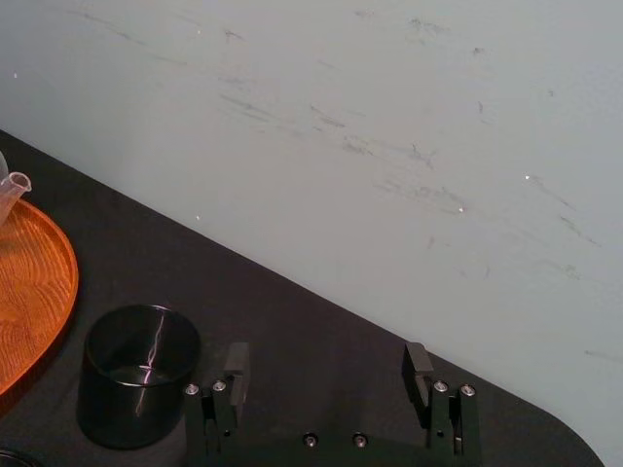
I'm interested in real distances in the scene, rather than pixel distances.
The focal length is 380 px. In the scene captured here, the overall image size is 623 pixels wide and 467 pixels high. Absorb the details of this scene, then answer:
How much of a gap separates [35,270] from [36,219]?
0.075 m

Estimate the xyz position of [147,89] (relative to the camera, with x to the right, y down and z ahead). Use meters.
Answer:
(-0.191, -0.173, 0.437)

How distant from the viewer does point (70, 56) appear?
453mm

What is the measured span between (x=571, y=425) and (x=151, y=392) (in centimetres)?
45.2

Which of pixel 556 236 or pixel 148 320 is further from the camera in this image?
pixel 556 236

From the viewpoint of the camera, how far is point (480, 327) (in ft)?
1.369

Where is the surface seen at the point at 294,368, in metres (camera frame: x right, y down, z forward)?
(-0.017, 0.114, 0.338)

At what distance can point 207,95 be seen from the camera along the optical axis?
0.418 metres

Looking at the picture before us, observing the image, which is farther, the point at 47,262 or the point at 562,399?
the point at 562,399

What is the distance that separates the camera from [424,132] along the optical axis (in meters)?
0.364

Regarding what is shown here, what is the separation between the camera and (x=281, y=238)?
45.1 cm

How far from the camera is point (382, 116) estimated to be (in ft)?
1.220

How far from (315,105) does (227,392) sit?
0.310 metres

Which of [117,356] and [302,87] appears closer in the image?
[117,356]

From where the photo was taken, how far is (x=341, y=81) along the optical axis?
1.218 ft

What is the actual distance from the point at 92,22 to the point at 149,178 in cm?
18.0

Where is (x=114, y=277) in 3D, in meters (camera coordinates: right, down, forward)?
(-0.185, 0.036, 0.354)

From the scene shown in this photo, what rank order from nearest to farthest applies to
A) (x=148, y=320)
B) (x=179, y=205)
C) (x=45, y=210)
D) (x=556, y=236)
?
(x=148, y=320)
(x=556, y=236)
(x=45, y=210)
(x=179, y=205)

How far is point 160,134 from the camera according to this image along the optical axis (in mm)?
452

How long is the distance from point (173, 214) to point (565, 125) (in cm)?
42.8

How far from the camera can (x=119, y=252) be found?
38.7 centimetres

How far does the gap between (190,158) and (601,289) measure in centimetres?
45.5

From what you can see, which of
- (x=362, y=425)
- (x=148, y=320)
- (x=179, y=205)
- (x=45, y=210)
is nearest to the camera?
(x=148, y=320)
